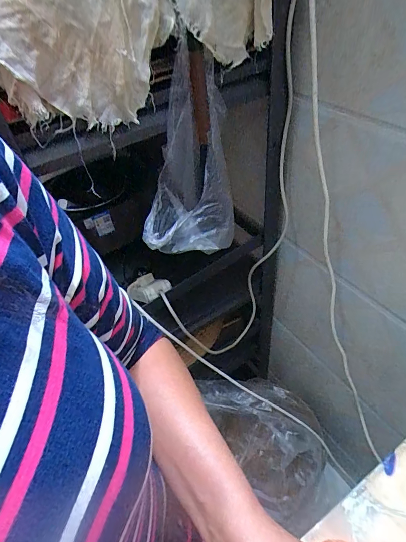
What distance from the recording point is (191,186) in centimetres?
53.2

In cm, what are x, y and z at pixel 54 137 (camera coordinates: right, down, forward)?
(-17.2, -15.5, 40.1)

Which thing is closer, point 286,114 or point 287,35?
point 287,35

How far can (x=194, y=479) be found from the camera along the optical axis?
26.7 cm

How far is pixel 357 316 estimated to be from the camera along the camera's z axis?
684mm

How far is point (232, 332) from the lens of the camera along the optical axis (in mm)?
947

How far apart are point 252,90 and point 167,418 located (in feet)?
1.53

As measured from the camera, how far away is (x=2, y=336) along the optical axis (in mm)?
158

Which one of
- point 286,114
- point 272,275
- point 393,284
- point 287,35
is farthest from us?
point 272,275

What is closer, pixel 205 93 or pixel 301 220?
pixel 205 93

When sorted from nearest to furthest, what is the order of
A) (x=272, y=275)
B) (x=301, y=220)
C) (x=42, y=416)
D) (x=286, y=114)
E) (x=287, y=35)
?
(x=42, y=416)
(x=287, y=35)
(x=286, y=114)
(x=301, y=220)
(x=272, y=275)

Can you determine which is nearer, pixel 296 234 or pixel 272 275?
pixel 296 234

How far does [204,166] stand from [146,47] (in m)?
0.16

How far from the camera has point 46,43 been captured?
343 mm

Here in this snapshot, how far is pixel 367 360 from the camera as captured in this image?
72.2 cm

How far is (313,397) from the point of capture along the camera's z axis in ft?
3.24

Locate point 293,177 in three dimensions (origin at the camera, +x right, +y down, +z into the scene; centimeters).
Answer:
(16.6, -17.1, 63.2)

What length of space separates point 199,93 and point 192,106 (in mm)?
17

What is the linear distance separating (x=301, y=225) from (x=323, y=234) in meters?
0.05

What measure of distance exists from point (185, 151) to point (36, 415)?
42.3 centimetres

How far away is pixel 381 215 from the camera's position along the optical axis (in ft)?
1.79

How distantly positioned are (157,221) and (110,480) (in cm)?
38.1

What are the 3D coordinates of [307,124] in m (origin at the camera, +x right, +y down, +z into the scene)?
(0.171, -0.240, 0.566)
